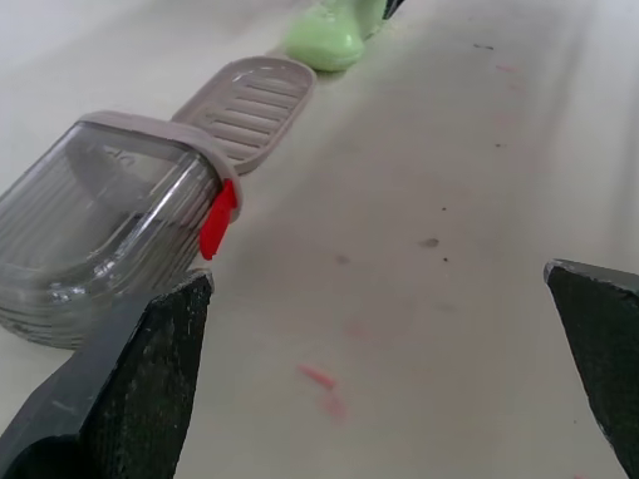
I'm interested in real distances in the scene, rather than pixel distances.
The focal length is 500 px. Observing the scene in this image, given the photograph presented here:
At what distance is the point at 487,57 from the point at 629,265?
17.0 cm

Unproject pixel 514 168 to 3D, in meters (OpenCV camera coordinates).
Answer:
(0.094, -0.034, 0.234)

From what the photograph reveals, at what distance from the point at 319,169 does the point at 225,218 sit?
0.208ft

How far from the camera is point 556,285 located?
10.0 centimetres

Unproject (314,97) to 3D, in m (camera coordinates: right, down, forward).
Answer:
(-0.003, -0.081, 0.280)

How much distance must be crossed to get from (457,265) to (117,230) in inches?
4.98

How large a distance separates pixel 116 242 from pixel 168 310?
0.313 feet

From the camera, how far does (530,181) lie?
22.7cm

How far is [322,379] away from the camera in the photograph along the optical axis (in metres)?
0.17

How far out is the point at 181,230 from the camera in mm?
178

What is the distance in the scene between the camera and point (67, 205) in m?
0.17

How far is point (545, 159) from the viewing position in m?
0.24

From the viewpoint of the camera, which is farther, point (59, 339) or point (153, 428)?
point (59, 339)

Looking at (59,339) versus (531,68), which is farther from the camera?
(531,68)

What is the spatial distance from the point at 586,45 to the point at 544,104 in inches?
3.28

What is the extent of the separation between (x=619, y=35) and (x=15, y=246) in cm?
36.7

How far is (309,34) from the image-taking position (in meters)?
0.29

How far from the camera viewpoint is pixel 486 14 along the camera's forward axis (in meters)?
0.34

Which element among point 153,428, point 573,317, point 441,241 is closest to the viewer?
point 153,428

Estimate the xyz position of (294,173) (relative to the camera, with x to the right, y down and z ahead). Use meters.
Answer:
(-0.012, -0.032, 0.237)

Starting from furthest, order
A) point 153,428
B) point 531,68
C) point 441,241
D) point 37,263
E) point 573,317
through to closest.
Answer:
point 531,68
point 441,241
point 37,263
point 573,317
point 153,428

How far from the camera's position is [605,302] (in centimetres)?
8.0

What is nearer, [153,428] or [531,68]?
[153,428]
